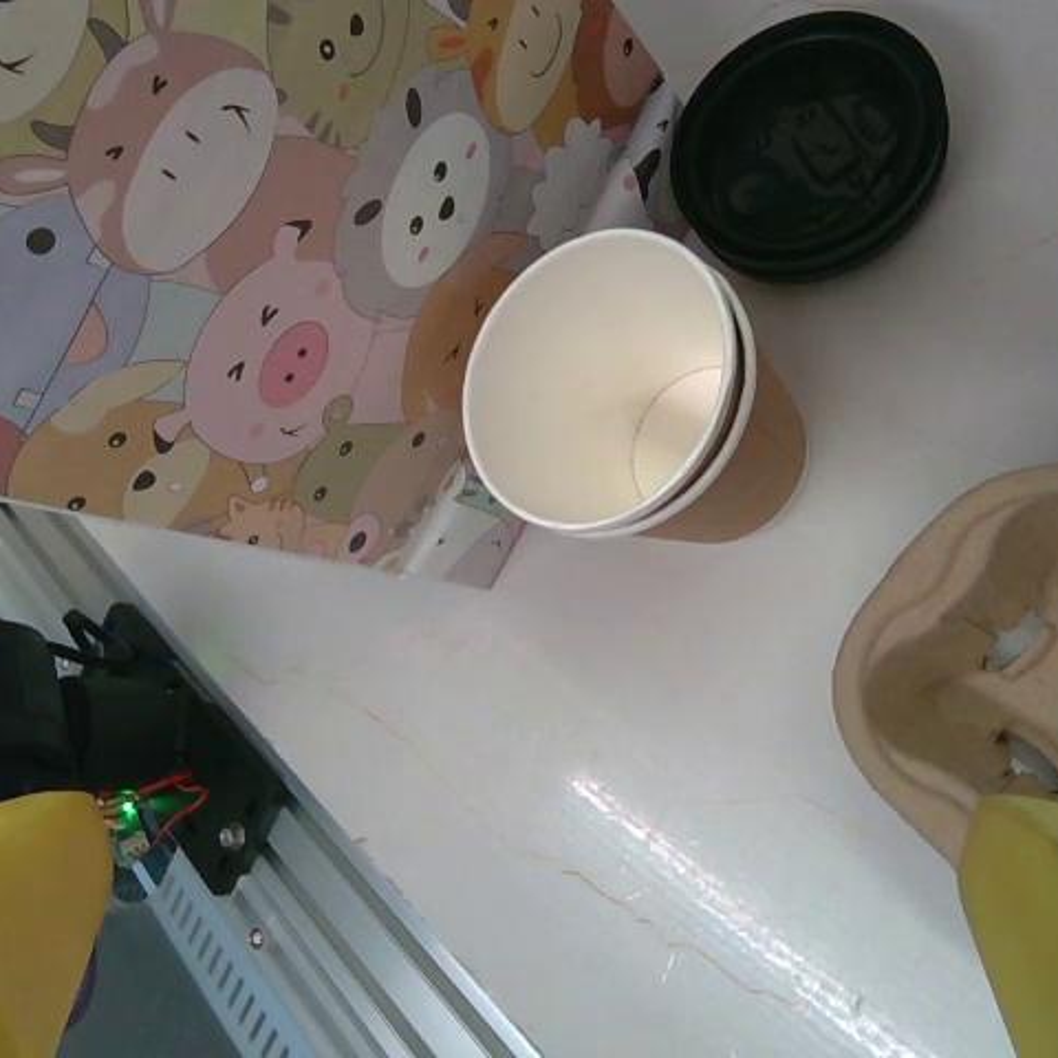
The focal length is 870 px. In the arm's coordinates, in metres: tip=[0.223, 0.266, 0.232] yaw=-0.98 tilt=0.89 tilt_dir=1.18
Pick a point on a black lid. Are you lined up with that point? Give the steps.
Black lid: at (814, 133)
Spot straight below the gripper: (892, 779)
Offset right in the image ≈ -0.013 m
Offset up in the image ≈ 0.221 m
Image right, in the arm's axes = (cos(yaw), sin(yaw)) = (cos(-0.98), sin(-0.98)) = (0.557, -0.830)
Image up, in the arm's axes = (-sin(yaw), cos(yaw)) = (0.830, 0.557)
Move = offset right × image right + offset up × image up = -0.013 × (0.557, -0.830) + 0.221 × (0.830, 0.557) = (0.176, 0.134) m
New position = tip + move = (0.223, 0.266) + (0.176, 0.134) = (0.399, 0.400) m
Length of the move = √(0.176² + 0.134²) = 0.221 m
Lined up (within 0.02 m)? 0.221 ≥ 0.02, so no
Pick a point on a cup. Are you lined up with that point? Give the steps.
Cup: at (627, 413)
Spot straight below the gripper: (892, 779)
Offset right in the image ≈ -0.088 m
Offset up in the image ≈ 0.128 m
Image right, in the arm's axes = (cos(yaw), sin(yaw)) = (cos(-0.98), sin(-0.98)) = (0.557, -0.830)
Image up, in the arm's axes = (-sin(yaw), cos(yaw)) = (0.830, 0.557)
Move = offset right × image right + offset up × image up = -0.088 × (0.557, -0.830) + 0.128 × (0.830, 0.557) = (0.057, 0.144) m
New position = tip + move = (0.223, 0.266) + (0.057, 0.144) = (0.280, 0.410) m
Length of the move = √(0.057² + 0.144²) = 0.155 m
Lined up (within 0.02 m)? 0.155 ≥ 0.02, so no
